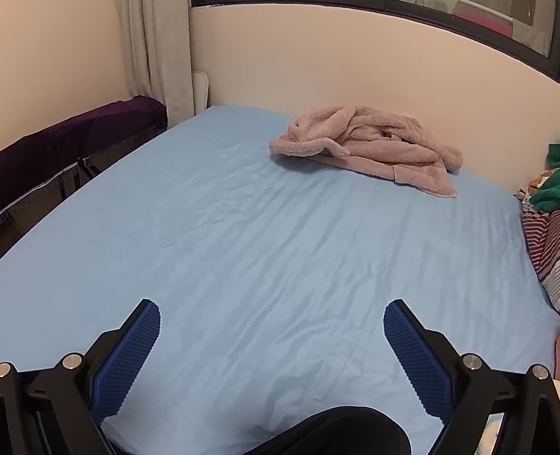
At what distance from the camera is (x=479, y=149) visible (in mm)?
814

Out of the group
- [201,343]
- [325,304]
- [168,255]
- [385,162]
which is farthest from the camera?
[385,162]

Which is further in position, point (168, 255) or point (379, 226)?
point (379, 226)

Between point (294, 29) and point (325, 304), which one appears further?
point (294, 29)

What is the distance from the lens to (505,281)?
1.774 ft

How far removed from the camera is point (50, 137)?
759 millimetres

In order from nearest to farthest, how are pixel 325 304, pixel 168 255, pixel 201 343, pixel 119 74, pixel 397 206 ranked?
pixel 201 343 → pixel 325 304 → pixel 168 255 → pixel 397 206 → pixel 119 74

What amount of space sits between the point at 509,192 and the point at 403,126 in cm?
52.5

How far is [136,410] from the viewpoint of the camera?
13.87 inches

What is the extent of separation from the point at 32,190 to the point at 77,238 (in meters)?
0.42

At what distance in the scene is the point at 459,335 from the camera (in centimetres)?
45.4

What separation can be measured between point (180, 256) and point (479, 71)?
1053 millimetres

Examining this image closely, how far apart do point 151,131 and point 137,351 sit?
4.251 ft

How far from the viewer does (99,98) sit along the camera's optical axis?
3.645 feet

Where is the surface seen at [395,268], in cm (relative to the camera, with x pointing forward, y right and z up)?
(57.7, 25.1, -9.0)

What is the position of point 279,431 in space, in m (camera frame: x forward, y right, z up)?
(0.349, 0.002, -0.310)

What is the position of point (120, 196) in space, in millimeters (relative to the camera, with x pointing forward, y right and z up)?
(734, -464, 90)

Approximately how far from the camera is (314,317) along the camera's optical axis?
0.49 meters

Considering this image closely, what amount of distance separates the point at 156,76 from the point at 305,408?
4.458 ft

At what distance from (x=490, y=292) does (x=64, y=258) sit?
104.2 cm

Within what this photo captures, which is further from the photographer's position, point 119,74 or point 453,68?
point 119,74

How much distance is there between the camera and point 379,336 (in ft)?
1.52

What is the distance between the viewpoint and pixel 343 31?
81.3 cm
